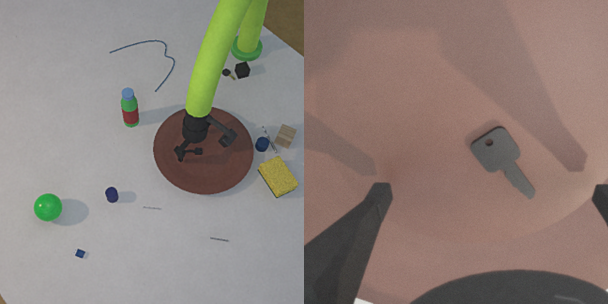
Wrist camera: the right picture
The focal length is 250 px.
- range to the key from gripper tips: 0.7 inches
